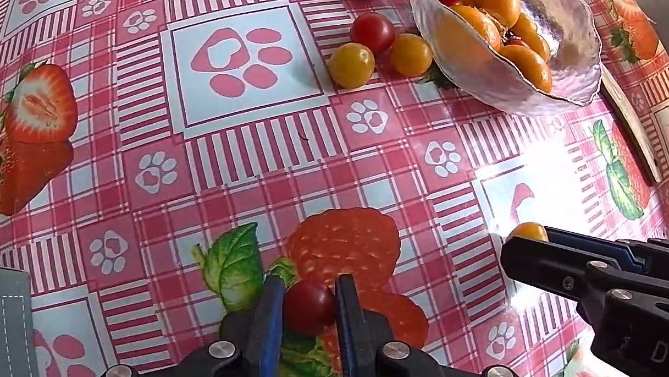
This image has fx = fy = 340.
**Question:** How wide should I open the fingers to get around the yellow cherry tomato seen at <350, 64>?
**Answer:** ~0.020 meters.

